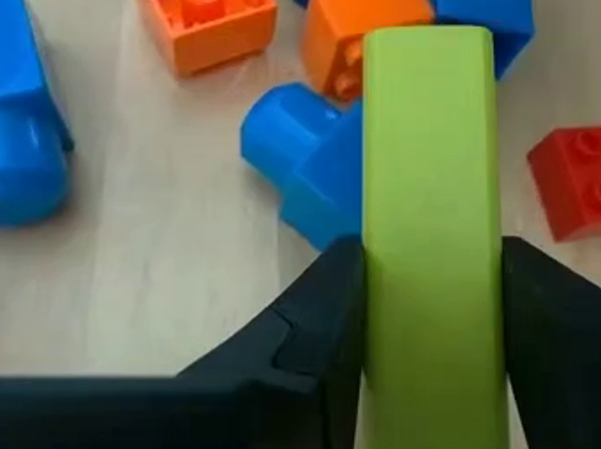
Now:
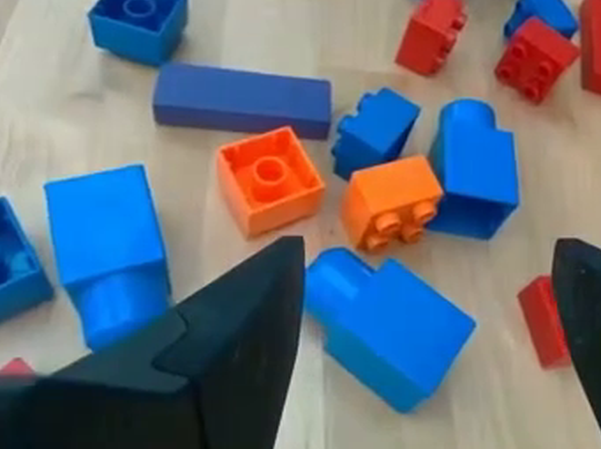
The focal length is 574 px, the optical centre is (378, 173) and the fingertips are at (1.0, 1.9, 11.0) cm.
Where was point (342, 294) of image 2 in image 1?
[298, 142]
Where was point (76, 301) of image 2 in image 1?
out of view
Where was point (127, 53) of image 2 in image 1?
out of view
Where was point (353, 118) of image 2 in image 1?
out of view
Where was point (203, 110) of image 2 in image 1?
out of view
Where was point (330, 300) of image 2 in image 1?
[282, 149]
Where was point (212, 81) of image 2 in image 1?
out of view
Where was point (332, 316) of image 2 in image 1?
[286, 170]
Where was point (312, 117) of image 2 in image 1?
out of view
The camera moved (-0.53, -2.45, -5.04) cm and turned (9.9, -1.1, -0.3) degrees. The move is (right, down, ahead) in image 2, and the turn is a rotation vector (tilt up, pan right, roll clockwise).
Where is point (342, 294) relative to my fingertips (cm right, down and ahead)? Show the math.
In image 1: (298, 142)
Lens distortion: small
With the camera's turn undone = (298, 142) rotated by (-9.9, 1.1, 0.3) degrees = (309, 241)
Shift in y = 241 - 294 = -53 px
Pixels from centre = 241 - 173 = 68 px
Depth = (focal length · move down - pixels from centre · move ahead) / shift = (574 · (-2.45) - 68 · (-5.04)) / (-53) = (-1406.3 - (-342.72)) / (-53) = -1063.58 / (-53) = 20.1 cm
Right of the camera = (x - centre x) · depth / focal length = (342 - 378) · 20.1 / 574 = -1.3 cm
Down from the camera = (y - centre y) · depth / focal length = (294 - 173) · 20.1 / 574 = 4.2 cm
Offset = (right, down, depth) - fingertips = (-1.3, 4.2, 20.1) - (1.0, 1.9, 11.0) = (-2.3, 2.3, 9.1) cm
Between the fingers? no
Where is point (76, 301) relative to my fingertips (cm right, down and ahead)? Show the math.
In image 1: out of view, so can't triangulate
Depth by eye ≈ 17.9 cm
Right of the camera = (x - centre x) · depth / focal length = (76 - 378) · 17.9 / 574 = -9.4 cm
Down from the camera = (y - centre y) · depth / focal length = (301 - 173) · 17.9 / 574 = 4.0 cm
Offset = (right, down, depth) - fingertips = (-9.4, 4.0, 17.9) - (1.0, 1.9, 11.0) = (-10.4, 2.1, 6.9) cm
Between the fingers? no
